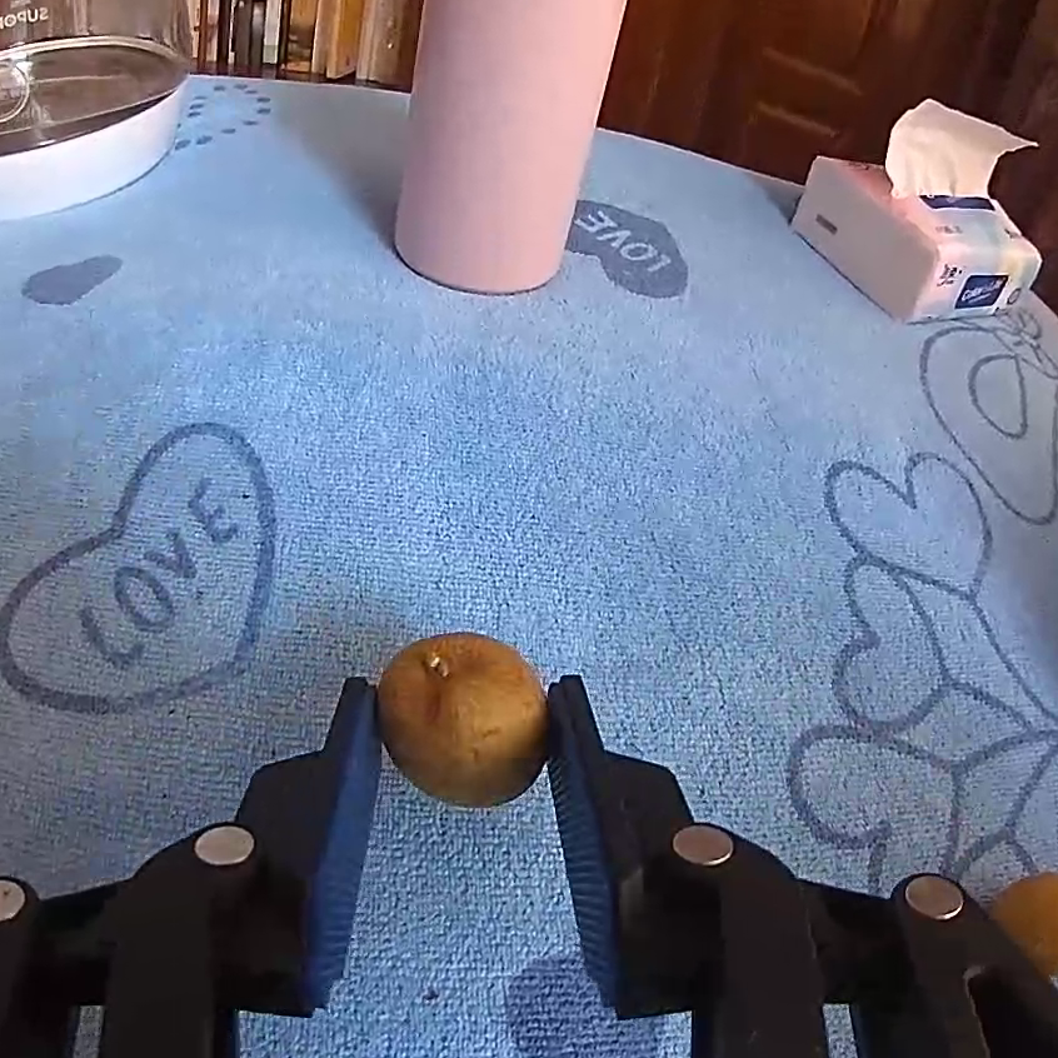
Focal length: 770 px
**If the pink flask were picked up and set down right beside the brown fruit near x=462, y=717, would it have moved mostly toward the camera or away from the camera?**
toward the camera

**Suppose the lens is sharp at the distance of the pink flask. Is the brown fruit near x=462, y=717 blurry from being behind the focus or in front of the focus?**
in front of the focus

